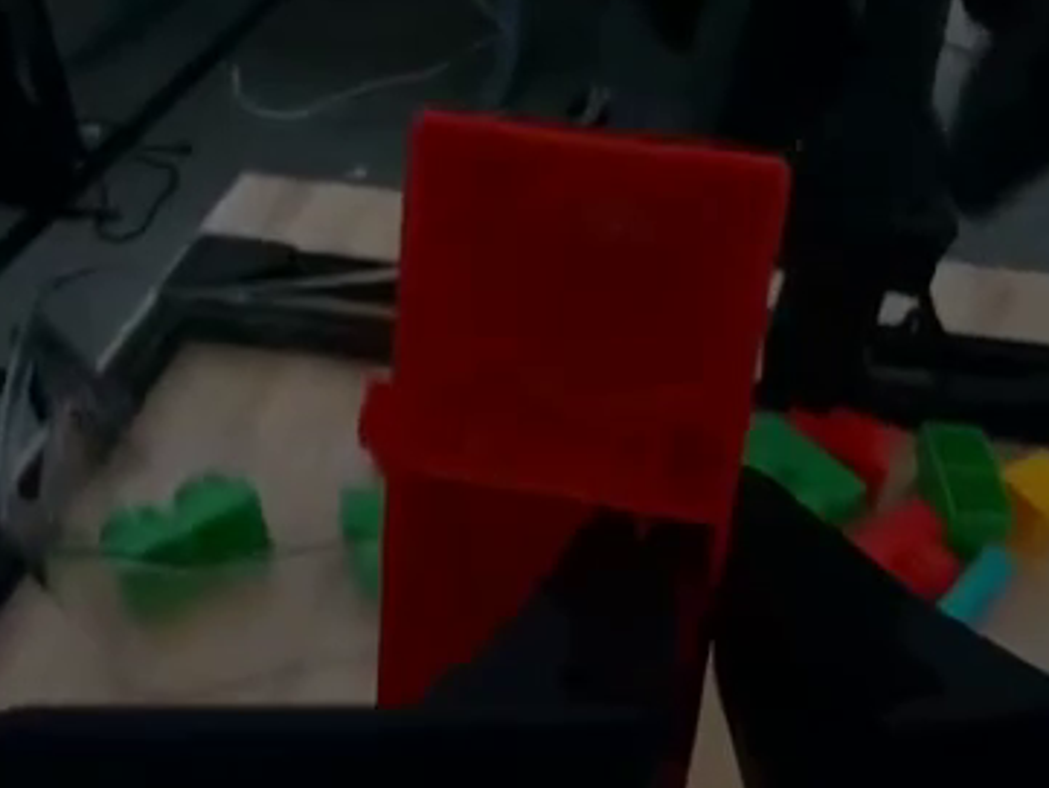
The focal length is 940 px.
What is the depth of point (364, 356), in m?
0.540
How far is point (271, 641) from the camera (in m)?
0.397
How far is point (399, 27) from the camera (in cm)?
293.2
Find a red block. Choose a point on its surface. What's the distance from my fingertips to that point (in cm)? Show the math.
Where the fingertips would meet: pixel (704, 522), depth ~ 11.0 cm
Red block: pixel (905, 536), depth ~ 43.5 cm
Ahead = object depth - fingertip depth = 43.5 - 11.0 = 32.5 cm
Right of the fingertips ~ 12.3 cm
Down from the fingertips ~ 6.4 cm
Straight-line distance = sqrt(ahead**2 + right**2 + down**2) = sqrt(32.5**2 + 12.3**2 + 6.4**2) = 35.3 cm
